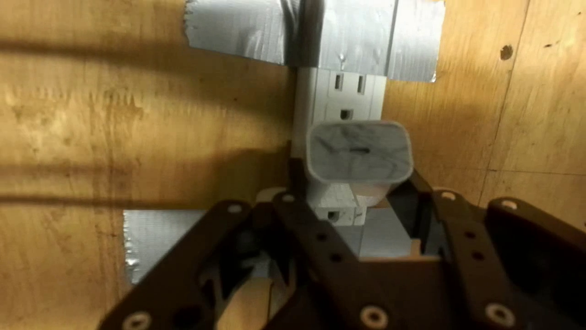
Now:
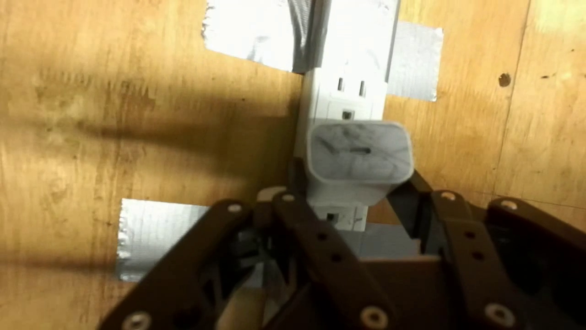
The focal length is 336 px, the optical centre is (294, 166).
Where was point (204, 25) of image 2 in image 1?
[185, 21]
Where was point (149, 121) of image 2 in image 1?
[139, 131]
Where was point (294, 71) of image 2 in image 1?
[286, 64]
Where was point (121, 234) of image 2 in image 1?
[127, 243]
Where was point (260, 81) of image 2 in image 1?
[251, 77]
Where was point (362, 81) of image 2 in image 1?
[361, 77]
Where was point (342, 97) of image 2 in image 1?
[340, 96]
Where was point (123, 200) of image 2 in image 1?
[125, 211]
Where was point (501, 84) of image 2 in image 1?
[503, 57]
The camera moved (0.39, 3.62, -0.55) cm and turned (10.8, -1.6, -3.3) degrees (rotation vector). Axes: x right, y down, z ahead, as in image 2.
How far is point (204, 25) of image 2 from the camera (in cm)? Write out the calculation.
Match in image 1: (185, 21)
Lens distortion: small
With the camera's turn undone = (185, 21) rotated by (-10.8, 1.6, 3.3) degrees = (208, 87)
Disparity in y = 87 - 25 = 62 px
Pixels from centre = 87 - 166 = -79 px
Depth = (focal length * move down - pixels from centre * move ahead) / disparity = (336 * 3.62 - (-79) * (-0.55)) / 62 = (1216.32 - 43.45) / 62 = 1172.87 / 62 = 18.9 cm
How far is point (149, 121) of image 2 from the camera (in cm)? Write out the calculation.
Match in image 1: (139, 131)
Lens distortion: small
With the camera's turn undone = (139, 131) rotated by (-10.8, 1.6, 3.3) degrees = (151, 186)
Disparity in y = 186 - 121 = 65 px
Pixels from centre = 186 - 166 = 20 px
Depth = (focal length * move down - pixels from centre * move ahead) / disparity = (336 * 3.62 - 20 * (-0.55)) / 65 = (1216.32 - (-11)) / 65 = 1227.32 / 65 = 18.9 cm
